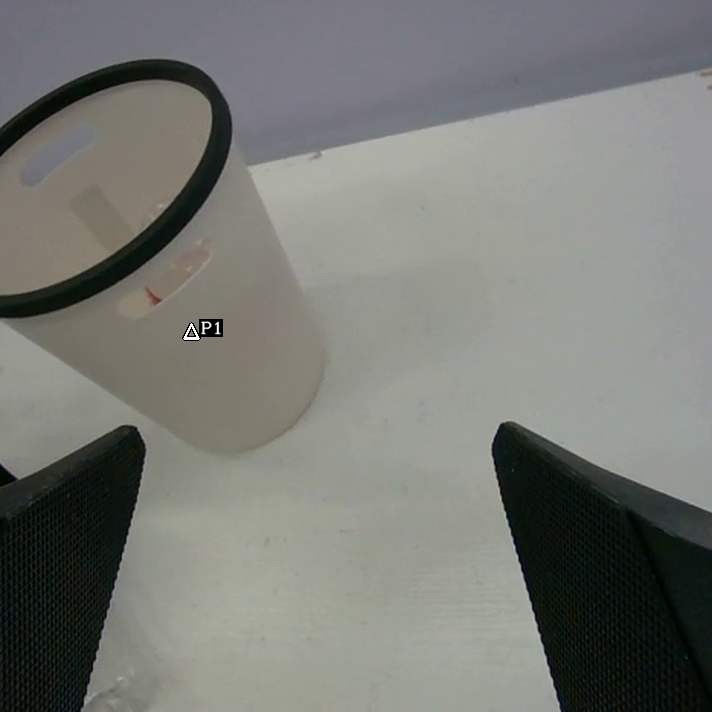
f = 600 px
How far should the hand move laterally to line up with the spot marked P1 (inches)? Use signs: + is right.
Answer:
-3.0
